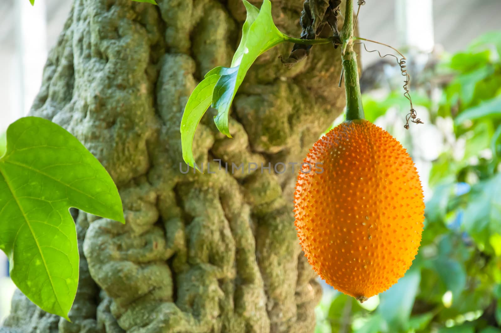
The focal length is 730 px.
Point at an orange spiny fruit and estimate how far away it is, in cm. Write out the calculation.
Location: (358, 208)
Opposite edges: (354, 121), (363, 300)
Span in the image = sqrt((363 - 354)**2 + (300 - 121)**2) = 179 px
Actual span ~ 12.6 cm
Distance = focal length * actual span / span in the image = 730 * 12.6 / 179 = 51.4 cm
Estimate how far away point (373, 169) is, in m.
0.508
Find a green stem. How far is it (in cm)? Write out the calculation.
Location: (308, 40)
Opposite edges: (284, 39), (332, 41)
Span in the image = sqrt((332 - 284)**2 + (41 - 39)**2) = 48 px
Actual span ~ 3.5 cm
Distance = focal length * actual span / span in the image = 730 * 3.5 / 48 = 53.2 cm
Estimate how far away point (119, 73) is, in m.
0.746
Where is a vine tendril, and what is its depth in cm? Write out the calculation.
Location: (406, 82)
Opposite edges: (363, 0), (419, 123)
Span in the image = sqrt((419 - 363)**2 + (123 - 0)**2) = 135 px
Actual span ~ 10.8 cm
Distance = focal length * actual span / span in the image = 730 * 10.8 / 135 = 58.4 cm
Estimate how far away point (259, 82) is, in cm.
79.3
